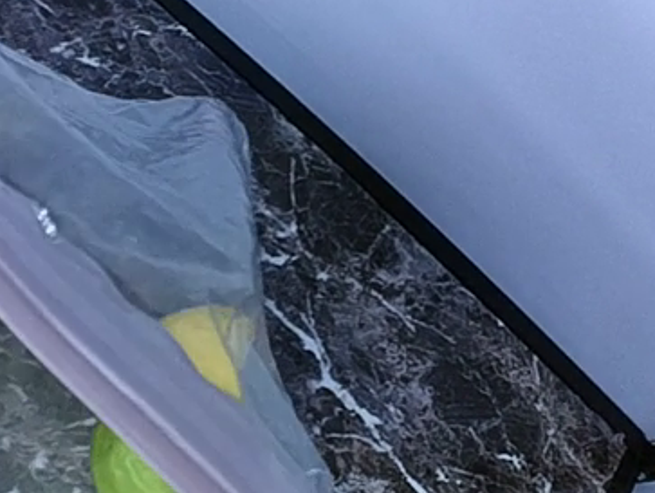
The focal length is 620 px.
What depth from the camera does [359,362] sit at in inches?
17.95

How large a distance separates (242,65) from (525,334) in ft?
1.13

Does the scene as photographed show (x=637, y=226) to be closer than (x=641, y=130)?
No

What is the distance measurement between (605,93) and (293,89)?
270 mm

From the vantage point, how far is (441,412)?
467 millimetres

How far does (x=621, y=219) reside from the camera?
41.3 centimetres

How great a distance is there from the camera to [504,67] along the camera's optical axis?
391 mm

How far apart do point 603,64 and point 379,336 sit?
255 mm

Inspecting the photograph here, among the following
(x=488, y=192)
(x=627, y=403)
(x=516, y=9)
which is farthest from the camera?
(x=627, y=403)

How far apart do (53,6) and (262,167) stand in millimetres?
229

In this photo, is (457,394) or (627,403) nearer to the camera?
(457,394)

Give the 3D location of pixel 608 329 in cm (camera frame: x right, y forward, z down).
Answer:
(24.0, 48.9, 7.2)

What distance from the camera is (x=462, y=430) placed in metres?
0.47

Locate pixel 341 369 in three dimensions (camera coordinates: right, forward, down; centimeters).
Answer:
(1.1, 44.9, 9.0)

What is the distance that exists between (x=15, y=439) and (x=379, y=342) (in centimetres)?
27.2

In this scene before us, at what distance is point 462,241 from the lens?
0.52 metres

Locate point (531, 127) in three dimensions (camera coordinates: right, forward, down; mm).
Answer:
(143, 411, -82)

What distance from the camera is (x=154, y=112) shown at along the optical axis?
0.46 meters

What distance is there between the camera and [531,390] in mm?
505

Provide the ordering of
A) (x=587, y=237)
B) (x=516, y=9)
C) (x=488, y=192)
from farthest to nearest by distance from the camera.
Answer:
(x=488, y=192)
(x=587, y=237)
(x=516, y=9)

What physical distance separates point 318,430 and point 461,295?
0.17 m

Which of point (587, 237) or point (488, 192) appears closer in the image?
point (587, 237)

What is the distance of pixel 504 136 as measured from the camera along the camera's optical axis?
0.43 metres
